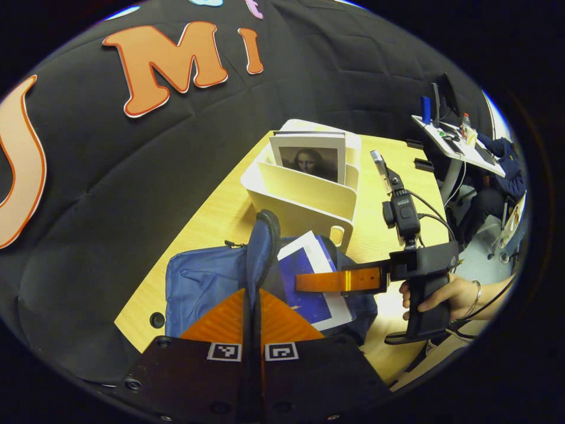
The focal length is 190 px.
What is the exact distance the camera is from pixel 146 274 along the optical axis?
41.8cm

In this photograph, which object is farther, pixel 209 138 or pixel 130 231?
pixel 209 138

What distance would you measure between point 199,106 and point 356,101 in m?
1.093

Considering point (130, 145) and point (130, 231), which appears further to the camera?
point (130, 231)

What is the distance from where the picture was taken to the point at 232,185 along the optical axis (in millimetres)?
658

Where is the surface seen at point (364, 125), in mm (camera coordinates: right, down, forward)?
(639, -712, 1177)

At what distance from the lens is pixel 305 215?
0.364 m

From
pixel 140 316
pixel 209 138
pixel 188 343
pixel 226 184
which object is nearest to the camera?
pixel 188 343

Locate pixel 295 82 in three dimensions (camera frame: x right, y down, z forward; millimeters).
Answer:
(107, -744, 752)

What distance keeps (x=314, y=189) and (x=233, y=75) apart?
536mm

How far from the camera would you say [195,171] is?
51.3 cm

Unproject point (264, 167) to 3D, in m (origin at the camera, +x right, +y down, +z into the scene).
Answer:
(-0.039, -0.116, 0.418)

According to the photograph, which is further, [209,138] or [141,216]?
[209,138]

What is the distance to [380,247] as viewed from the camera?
42.7cm

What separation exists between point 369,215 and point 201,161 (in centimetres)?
53.2

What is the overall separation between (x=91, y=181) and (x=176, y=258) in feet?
0.864

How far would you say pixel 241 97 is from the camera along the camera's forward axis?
1.908 feet

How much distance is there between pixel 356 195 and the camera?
381 mm

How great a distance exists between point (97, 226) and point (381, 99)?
160.1 centimetres

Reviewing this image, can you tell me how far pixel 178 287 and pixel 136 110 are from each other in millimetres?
434

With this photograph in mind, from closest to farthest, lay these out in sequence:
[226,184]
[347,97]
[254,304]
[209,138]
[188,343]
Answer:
[188,343] → [254,304] → [209,138] → [226,184] → [347,97]

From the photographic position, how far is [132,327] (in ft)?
0.991

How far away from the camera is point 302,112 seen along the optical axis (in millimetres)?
964
